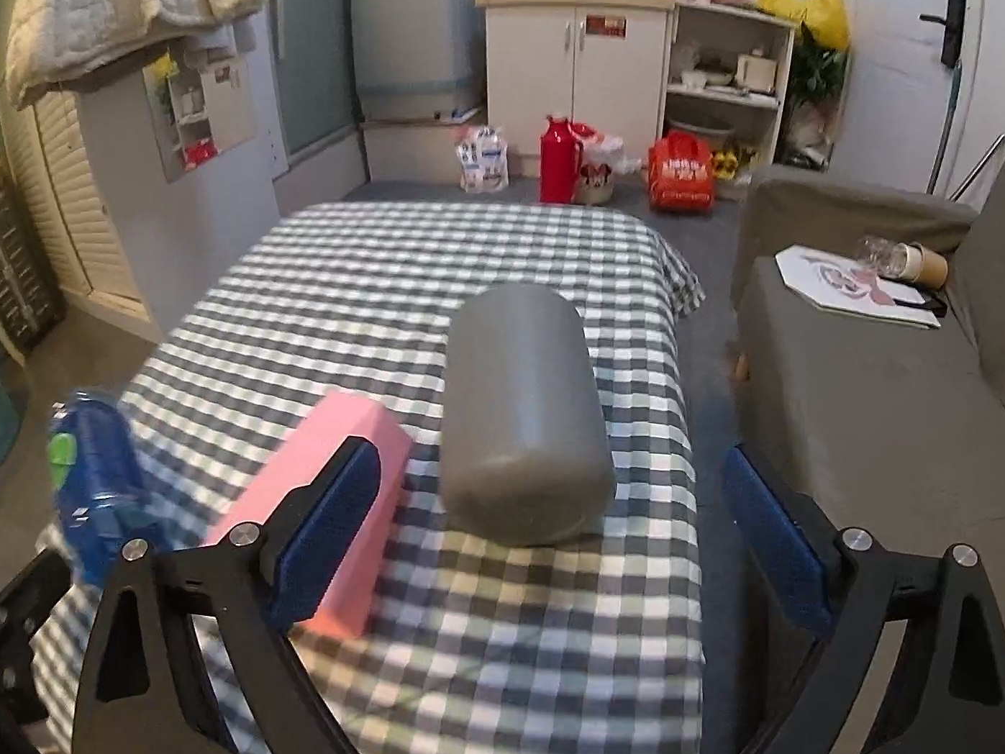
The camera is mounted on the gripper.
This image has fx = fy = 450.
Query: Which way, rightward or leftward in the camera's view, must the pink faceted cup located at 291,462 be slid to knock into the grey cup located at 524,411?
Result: Rightward.
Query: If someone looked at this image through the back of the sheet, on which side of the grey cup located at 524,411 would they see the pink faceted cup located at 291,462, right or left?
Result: Right.
